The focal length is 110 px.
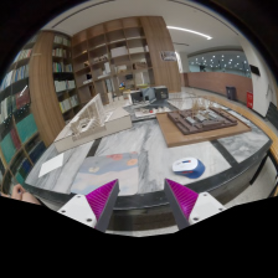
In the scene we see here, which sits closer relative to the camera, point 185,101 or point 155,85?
point 185,101

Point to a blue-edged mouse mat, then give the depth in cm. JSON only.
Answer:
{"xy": [199, 169], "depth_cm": 27.8}

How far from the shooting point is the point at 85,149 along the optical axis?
1.821 feet

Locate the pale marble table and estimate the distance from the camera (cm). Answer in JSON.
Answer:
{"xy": [149, 149], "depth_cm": 45.8}

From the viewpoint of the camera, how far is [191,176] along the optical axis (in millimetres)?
288

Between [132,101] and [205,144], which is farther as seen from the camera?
[132,101]

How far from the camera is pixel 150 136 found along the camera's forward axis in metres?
0.559

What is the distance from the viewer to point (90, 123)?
2.057 feet

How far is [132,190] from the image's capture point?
11.54 inches

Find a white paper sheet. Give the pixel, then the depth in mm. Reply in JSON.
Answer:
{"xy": [52, 163], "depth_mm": 478}

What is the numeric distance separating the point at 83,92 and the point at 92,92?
632 mm

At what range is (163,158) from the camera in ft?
1.296

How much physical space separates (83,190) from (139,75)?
6.455 m

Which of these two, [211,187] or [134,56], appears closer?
[211,187]

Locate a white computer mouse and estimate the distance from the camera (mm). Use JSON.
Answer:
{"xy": [189, 164], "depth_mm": 295}

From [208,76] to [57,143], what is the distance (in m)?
6.945

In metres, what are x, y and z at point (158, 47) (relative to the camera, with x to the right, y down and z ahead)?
(0.514, -2.456, 2.102)

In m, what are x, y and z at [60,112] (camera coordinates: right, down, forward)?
(-1.595, -0.534, 1.709)

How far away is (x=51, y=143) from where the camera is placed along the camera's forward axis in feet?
4.578

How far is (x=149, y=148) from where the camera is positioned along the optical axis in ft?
1.532

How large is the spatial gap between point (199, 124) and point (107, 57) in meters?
3.050
